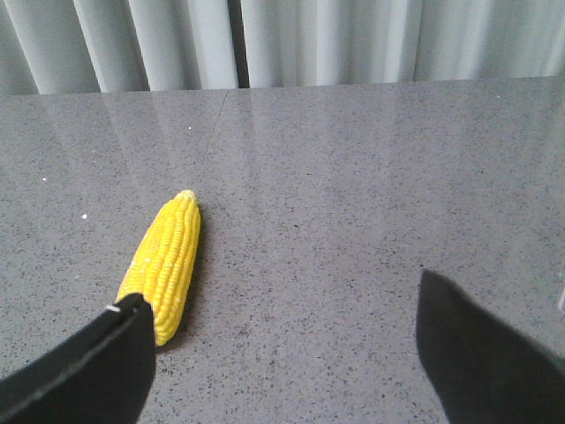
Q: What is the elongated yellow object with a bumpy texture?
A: An ear of corn
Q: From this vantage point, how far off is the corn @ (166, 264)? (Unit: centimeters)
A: 34.6 cm
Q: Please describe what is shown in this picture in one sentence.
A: An ear of yellow corn lies on a speckled grey surface between two dark gripper fingers, with a pale vertically panelled backdrop behind.
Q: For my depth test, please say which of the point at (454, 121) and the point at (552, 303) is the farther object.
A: the point at (454, 121)
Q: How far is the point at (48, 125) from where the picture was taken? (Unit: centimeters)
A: 66.0 cm
